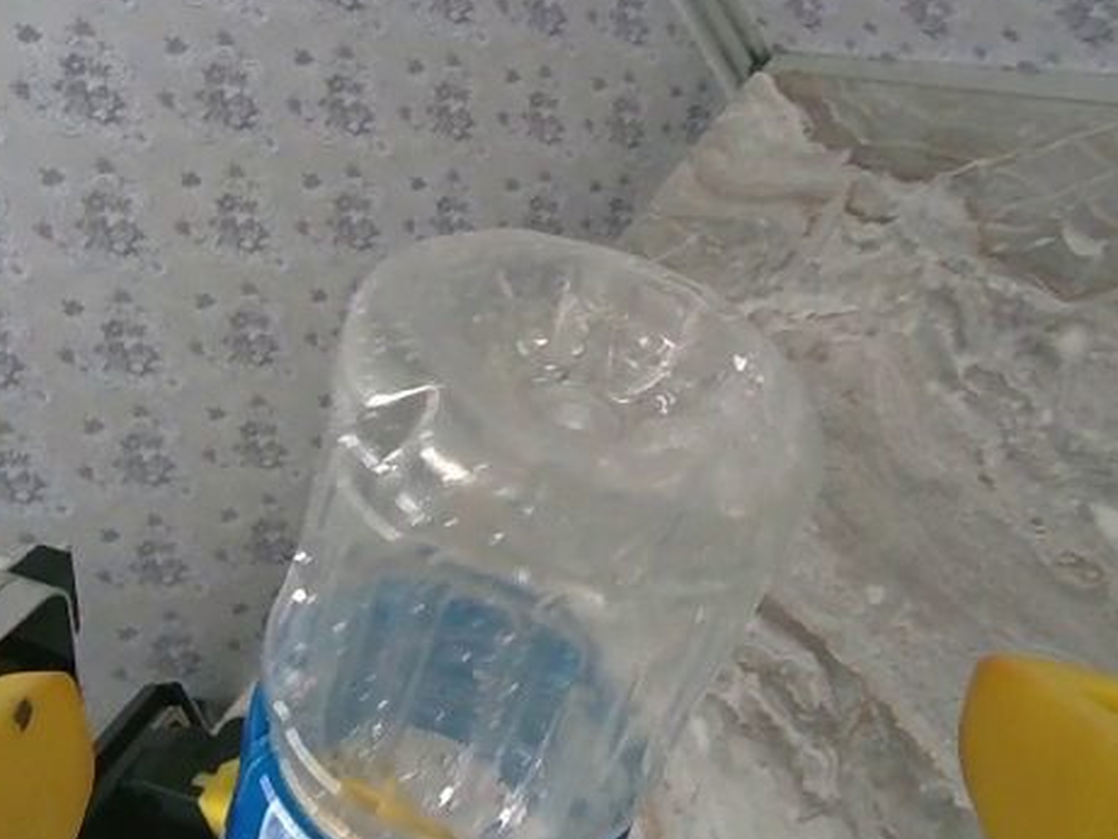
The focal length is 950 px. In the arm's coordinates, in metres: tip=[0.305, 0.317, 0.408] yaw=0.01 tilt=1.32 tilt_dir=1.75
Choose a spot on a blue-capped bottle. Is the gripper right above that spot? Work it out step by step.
Blue-capped bottle: at (563, 491)
Where the gripper would land: below the picture
Offset right in the picture ~ -0.001 m
Offset up in the picture ~ 0.036 m
Picture right, in the arm's axes = (cos(yaw), sin(yaw)) = (cos(0.01), sin(0.01)) = (1.000, 0.010)
Picture up, in the arm's axes = (-sin(yaw), cos(yaw)) = (-0.010, 1.000)
Move = offset right * picture right + offset up * picture up = -0.001 * (1.000, 0.010) + 0.036 * (-0.010, 1.000) = (-0.001, 0.036) m
New position = tip + move = (0.305, 0.317) + (-0.001, 0.036) = (0.304, 0.353) m
Distance to move = sqrt((-0.001)**2 + 0.036**2) = 0.036 m
Lined up (within 0.02 m)? 0.036 >= 0.02, so no
